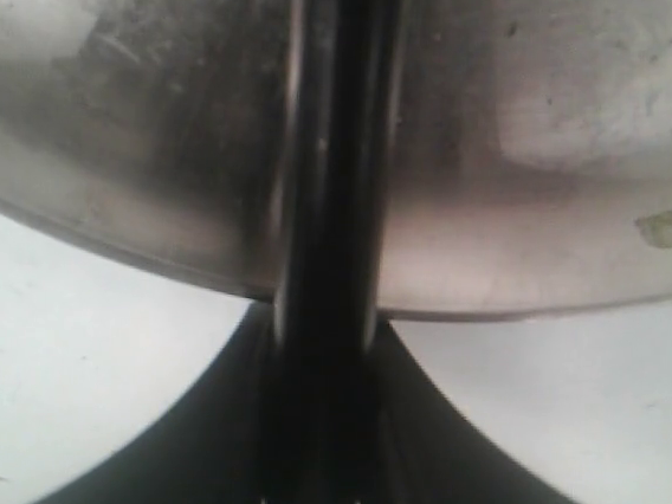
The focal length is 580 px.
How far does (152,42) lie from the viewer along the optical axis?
0.342 feet

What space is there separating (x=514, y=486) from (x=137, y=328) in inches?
4.39

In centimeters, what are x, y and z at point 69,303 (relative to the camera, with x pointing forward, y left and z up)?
(14.7, 6.7, -1.3)

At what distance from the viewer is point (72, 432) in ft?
0.588

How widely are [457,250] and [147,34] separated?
78 mm

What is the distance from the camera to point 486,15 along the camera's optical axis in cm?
10.4

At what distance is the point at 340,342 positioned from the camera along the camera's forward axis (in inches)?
3.95

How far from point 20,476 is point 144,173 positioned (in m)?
0.133

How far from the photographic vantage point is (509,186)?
0.407 feet

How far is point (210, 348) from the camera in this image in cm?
15.6

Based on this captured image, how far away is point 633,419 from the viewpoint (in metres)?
0.172

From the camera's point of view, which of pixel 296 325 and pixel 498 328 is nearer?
pixel 296 325

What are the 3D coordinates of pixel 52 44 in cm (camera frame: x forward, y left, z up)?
(10.4, 5.2, 3.8)

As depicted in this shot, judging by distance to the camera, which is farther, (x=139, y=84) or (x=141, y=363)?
(x=141, y=363)

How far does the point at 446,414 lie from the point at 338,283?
1.10 inches

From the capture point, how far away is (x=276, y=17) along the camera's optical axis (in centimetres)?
10.2

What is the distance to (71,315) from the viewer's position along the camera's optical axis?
150mm

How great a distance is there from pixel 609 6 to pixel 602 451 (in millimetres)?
132

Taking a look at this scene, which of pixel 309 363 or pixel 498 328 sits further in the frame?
pixel 498 328

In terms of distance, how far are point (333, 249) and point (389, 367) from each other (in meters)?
0.021

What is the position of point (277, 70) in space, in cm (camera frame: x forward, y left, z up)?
(10.7, 1.1, 3.4)
